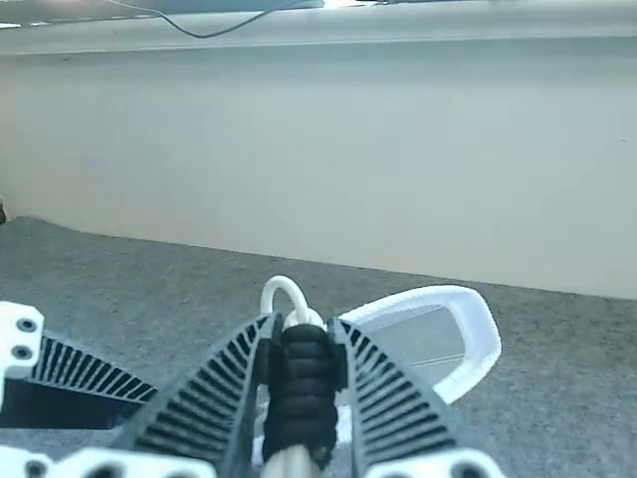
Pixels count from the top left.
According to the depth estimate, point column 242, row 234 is 20.8 inches from the camera.
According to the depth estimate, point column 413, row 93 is 16.4 inches from the camera.
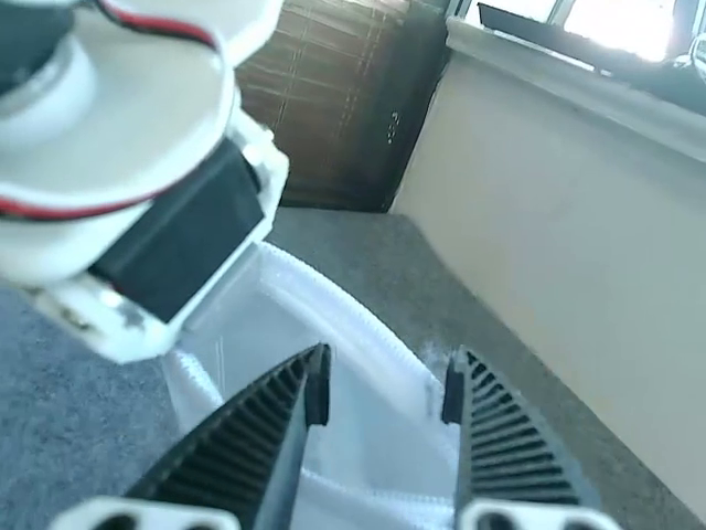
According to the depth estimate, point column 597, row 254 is 17.6 inches from the camera.
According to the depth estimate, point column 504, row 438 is 3.7 inches from the camera.
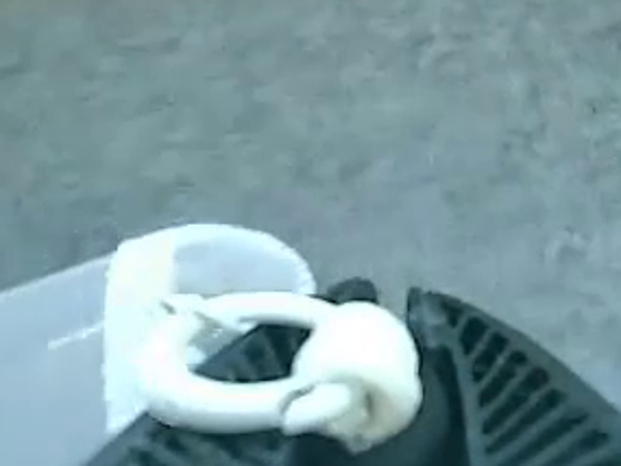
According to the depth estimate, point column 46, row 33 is 10.9 inches from the camera.
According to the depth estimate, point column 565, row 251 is 8.7 inches from the camera.
